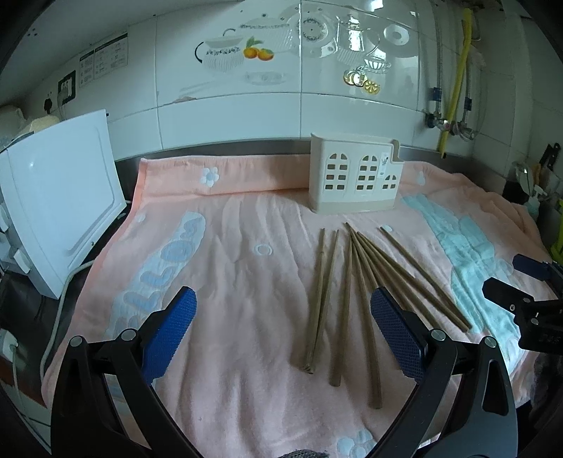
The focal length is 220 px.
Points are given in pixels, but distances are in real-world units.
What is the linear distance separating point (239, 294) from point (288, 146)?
1.126ft

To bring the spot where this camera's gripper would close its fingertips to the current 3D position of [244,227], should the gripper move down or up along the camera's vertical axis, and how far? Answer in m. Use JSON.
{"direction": "up", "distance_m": 0.037}

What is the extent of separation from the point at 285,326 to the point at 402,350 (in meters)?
0.158

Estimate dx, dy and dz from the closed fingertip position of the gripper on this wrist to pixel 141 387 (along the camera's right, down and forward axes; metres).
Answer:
(-0.042, 0.013, -0.090)

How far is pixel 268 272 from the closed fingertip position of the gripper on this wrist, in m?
0.148

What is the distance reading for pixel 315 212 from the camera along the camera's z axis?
1.334 feet

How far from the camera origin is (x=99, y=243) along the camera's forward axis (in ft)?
1.020

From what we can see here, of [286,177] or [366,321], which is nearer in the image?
[366,321]

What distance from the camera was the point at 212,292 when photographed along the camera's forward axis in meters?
0.246

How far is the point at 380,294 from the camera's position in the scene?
10.0 centimetres

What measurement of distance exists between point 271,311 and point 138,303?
17.2 centimetres

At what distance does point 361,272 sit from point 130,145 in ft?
1.867

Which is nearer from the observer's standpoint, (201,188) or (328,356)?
(328,356)

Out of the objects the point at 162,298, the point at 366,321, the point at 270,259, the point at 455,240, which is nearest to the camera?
the point at 366,321

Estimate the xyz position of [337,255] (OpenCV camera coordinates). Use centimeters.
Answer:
(7.8, 4.0, 30.6)

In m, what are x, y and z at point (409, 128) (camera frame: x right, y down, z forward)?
(0.349, -0.275, 0.480)

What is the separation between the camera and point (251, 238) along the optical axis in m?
0.337

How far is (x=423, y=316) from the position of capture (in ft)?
0.676

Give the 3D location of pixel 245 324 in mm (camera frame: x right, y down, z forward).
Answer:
(-40, 102, 211)

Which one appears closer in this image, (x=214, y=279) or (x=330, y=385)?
(x=330, y=385)

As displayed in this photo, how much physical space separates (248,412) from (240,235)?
0.259 meters

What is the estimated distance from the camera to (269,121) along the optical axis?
17.48 inches

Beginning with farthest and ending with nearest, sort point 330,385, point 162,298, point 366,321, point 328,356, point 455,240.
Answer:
point 455,240, point 162,298, point 366,321, point 328,356, point 330,385

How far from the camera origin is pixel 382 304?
9.6 cm

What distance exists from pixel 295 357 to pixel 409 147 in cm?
56.4

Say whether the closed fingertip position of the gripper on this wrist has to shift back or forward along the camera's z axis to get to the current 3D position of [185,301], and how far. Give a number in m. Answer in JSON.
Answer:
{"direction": "back", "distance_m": 0.031}

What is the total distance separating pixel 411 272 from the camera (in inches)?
10.64
